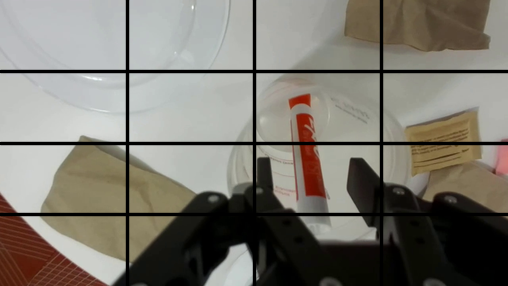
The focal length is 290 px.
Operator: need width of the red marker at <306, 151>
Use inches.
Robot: 0.7
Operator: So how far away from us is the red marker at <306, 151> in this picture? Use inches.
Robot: 7.5
